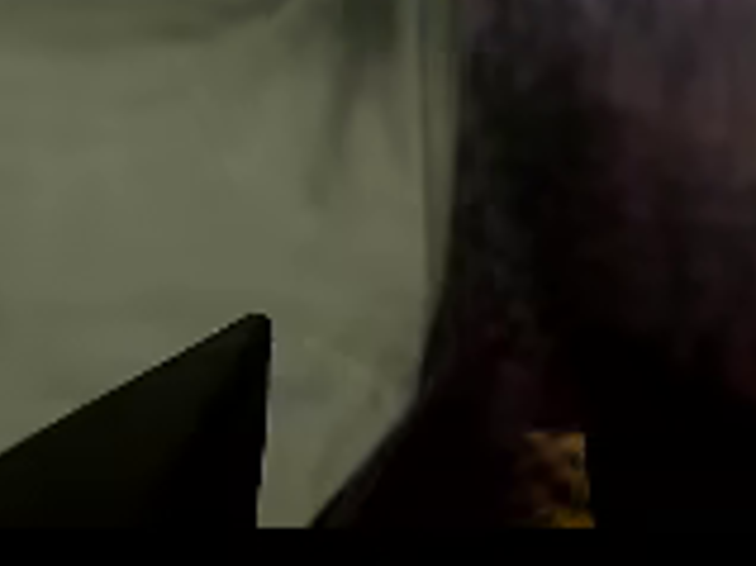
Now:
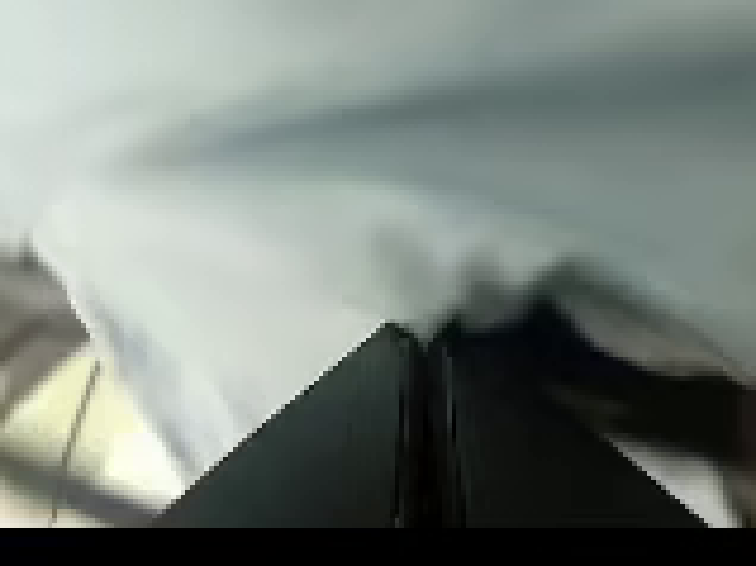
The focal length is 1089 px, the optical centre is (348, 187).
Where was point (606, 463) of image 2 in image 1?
on the gripper
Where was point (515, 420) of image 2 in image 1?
on the gripper
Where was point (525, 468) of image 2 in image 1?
on the gripper
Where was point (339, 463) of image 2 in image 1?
on the gripper
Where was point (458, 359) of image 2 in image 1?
on the gripper
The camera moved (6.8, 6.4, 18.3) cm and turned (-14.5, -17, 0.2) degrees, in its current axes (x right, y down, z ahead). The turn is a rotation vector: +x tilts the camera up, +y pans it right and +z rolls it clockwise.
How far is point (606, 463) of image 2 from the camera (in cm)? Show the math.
In image 1: it moves with the camera, so can't triangulate
Estimated depth: about 11.3 cm
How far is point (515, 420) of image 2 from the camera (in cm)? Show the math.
In image 1: it moves with the camera, so can't triangulate
Estimated depth: about 12.3 cm
